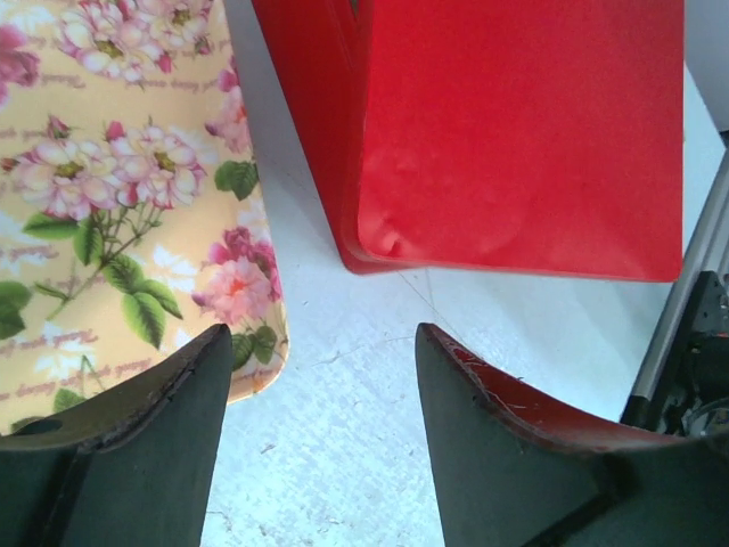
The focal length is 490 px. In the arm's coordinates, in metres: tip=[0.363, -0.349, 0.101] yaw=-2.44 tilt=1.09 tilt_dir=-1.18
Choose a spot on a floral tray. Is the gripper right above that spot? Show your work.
Floral tray: pixel (56, 233)
Spot straight below the gripper: (226, 334)
Error right in the picture ≈ -0.071 m
Error up in the picture ≈ 0.038 m
Picture right, in the arm's axes = (cos(yaw), sin(yaw)) = (cos(-2.44), sin(-2.44)) = (-0.764, -0.645)
Picture up, in the arm's axes = (-sin(yaw), cos(yaw)) = (0.645, -0.764)
Move = error right × picture right + error up × picture up = -0.071 × (-0.764, -0.645) + 0.038 × (0.645, -0.764) = (0.079, 0.017) m
Goal = tip + move = (0.363, -0.349) + (0.079, 0.017) = (0.442, -0.332) m
Length of the move = √(0.079² + 0.017²) = 0.081 m
Lined up (within 0.02 m)? 0.081 ≥ 0.02, so no
